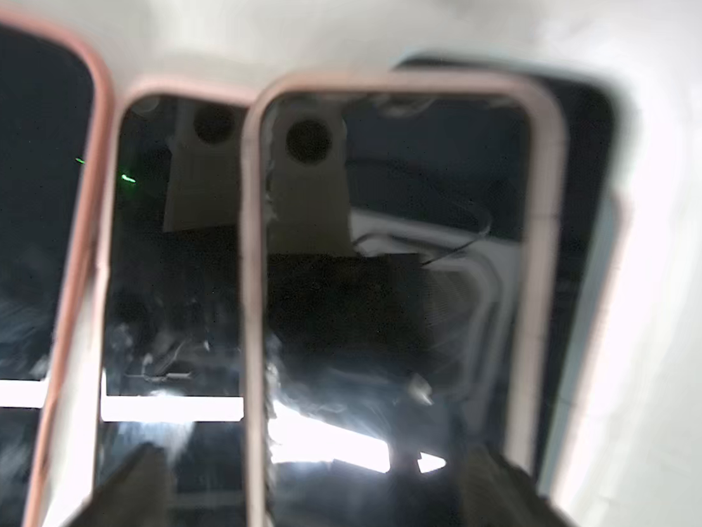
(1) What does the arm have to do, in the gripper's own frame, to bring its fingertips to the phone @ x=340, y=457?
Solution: 0.2 cm right / 2.0 cm down / 1.5 cm forward.
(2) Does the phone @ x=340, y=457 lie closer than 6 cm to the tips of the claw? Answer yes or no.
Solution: Yes.
